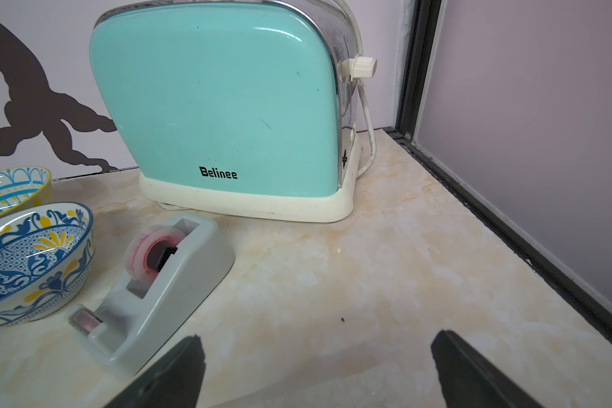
Looking at the image, how far left or right of the fingertips is the toaster seen at (x=227, y=82)? A rough figure will do. Say it as you would aloud.
left: eight centimetres
my fingertips and the floral bowl seen at (x=36, y=245): how far apart? A rough figure will do. Say it as you would aloud.
thirty-three centimetres
On the wrist camera, does the arm need to shift up or down to be pointed dead at the toaster seen at (x=227, y=82)?
up
How deep is the toaster seen at (x=227, y=82) relative to the fingertips, in the gripper's pointing direction? A rough figure will do. Say it as you would aloud.
seventeen centimetres
